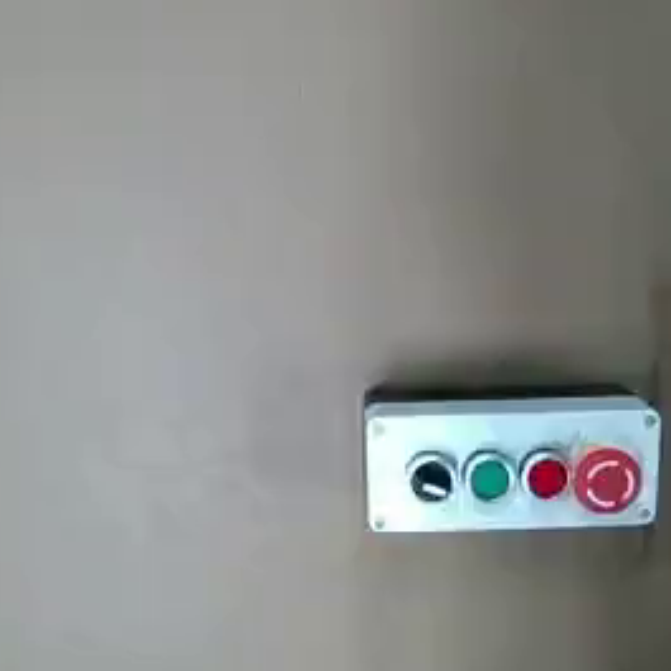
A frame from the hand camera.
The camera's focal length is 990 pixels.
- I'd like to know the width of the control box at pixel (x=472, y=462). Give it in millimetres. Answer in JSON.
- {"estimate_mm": 75}
